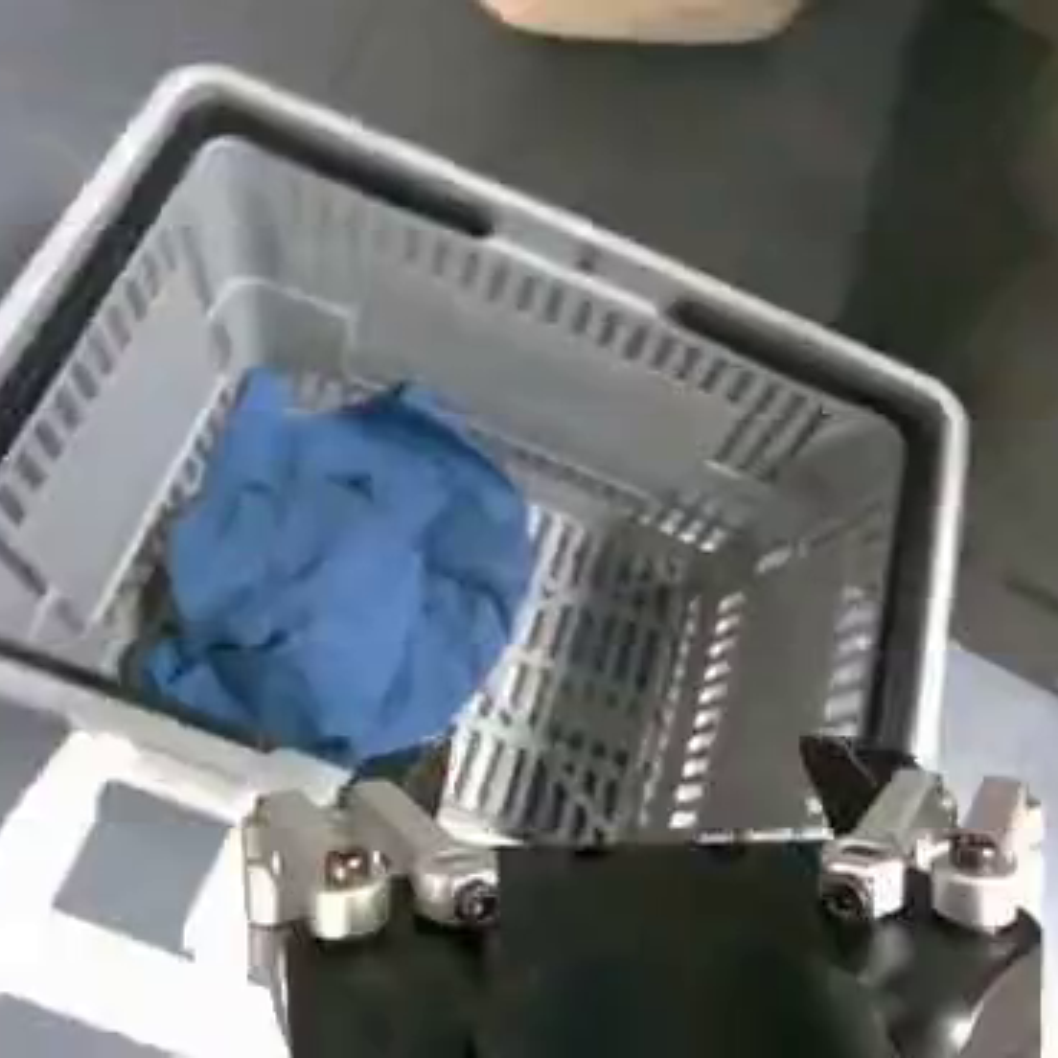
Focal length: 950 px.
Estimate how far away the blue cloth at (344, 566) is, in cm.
53.5
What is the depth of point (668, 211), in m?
0.779
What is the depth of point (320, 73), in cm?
74.8
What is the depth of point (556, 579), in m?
0.636
